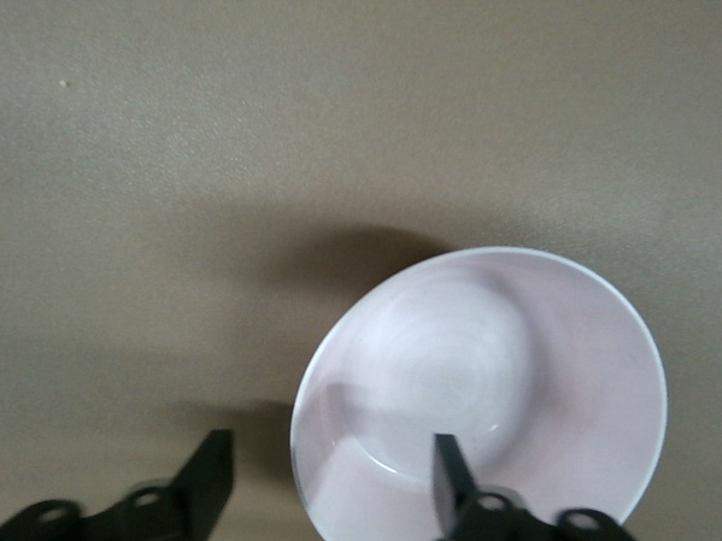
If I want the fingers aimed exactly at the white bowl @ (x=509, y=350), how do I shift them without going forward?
0.069 meters to the right and 0.038 meters up.
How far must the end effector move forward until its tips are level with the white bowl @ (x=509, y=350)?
Approximately 0.025 meters.
